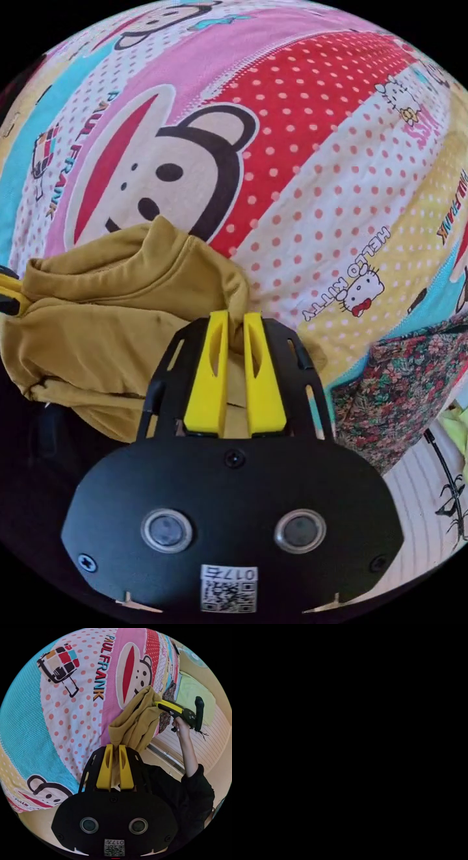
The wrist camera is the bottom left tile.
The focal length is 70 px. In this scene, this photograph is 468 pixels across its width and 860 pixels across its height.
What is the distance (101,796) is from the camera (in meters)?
0.05

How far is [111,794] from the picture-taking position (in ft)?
0.16

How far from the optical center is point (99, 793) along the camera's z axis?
50 mm
